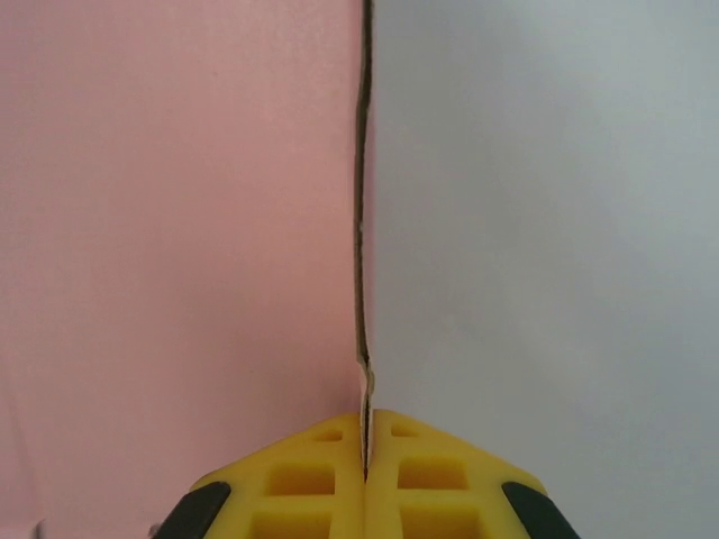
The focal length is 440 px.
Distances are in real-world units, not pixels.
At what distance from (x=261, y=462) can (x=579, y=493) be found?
6.19 inches

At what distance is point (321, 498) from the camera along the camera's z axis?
2.39 inches

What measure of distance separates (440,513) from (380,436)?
2.2cm

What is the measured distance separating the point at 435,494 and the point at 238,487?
2.8cm

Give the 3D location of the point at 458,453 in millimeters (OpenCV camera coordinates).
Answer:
(16, 31, 73)

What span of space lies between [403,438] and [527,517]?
2.6 centimetres

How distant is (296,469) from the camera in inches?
2.82

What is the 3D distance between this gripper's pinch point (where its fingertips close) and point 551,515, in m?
0.045

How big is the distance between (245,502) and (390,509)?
2.0cm

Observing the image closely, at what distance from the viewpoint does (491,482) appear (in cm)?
6.4

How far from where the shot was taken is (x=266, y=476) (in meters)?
0.067

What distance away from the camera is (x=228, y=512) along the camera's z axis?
0.057m

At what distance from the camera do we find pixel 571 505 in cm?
17.3

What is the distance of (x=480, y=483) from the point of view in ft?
0.208

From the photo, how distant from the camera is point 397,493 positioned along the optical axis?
6.1 cm

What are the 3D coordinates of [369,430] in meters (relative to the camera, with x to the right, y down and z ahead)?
(0.001, 0.030, 0.081)

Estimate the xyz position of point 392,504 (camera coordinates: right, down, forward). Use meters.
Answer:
(0.004, 0.032, 0.059)

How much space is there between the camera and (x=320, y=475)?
2.82 inches
